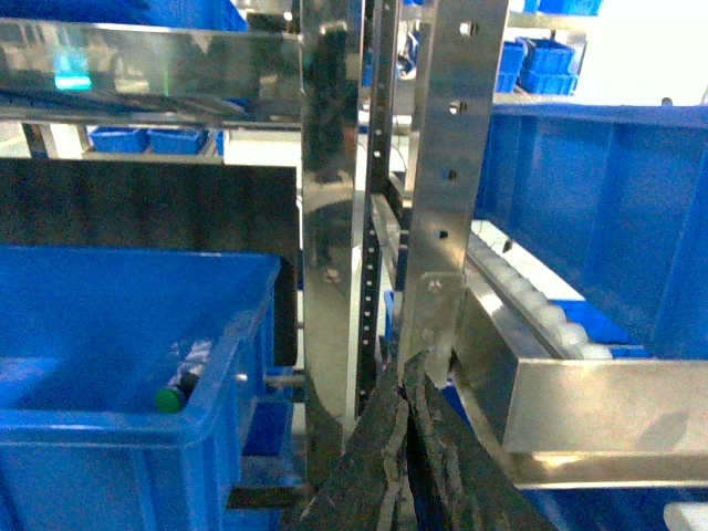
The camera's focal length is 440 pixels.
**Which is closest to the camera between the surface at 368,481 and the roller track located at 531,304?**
surface at 368,481

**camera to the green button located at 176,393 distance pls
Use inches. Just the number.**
20.0

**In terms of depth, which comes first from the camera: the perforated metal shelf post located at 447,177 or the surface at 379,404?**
surface at 379,404

